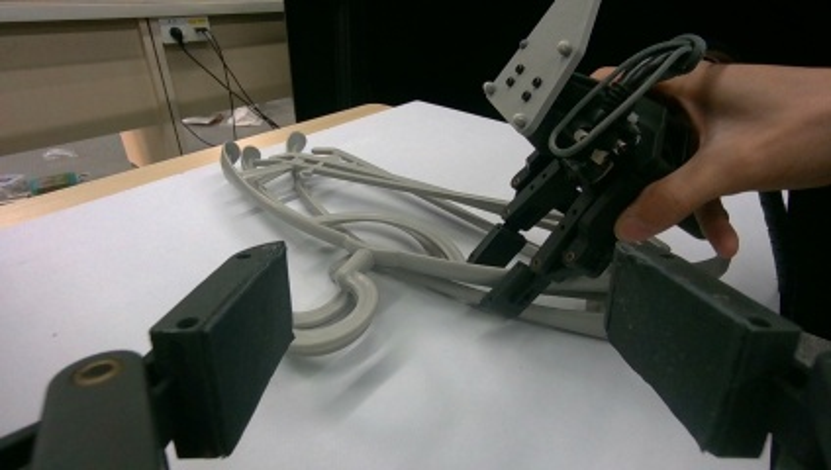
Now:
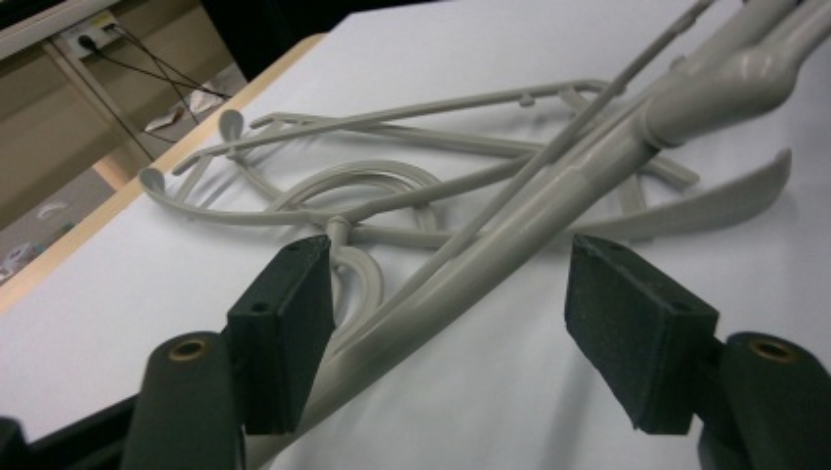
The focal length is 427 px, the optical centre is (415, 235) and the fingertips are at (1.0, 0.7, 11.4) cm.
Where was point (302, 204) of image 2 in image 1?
[340, 225]
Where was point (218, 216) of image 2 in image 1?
[277, 210]
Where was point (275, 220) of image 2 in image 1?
[318, 233]
